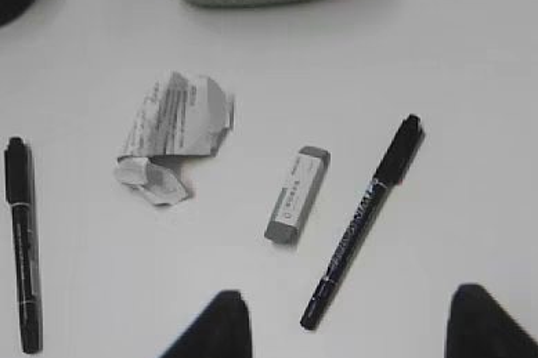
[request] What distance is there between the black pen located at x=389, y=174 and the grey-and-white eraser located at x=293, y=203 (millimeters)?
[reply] 55 mm
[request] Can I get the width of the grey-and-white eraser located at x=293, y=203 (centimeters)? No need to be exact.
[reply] 2 cm
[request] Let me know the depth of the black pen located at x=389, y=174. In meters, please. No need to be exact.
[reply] 0.38 m
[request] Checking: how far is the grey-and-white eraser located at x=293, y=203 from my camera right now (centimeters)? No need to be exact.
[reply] 38 cm
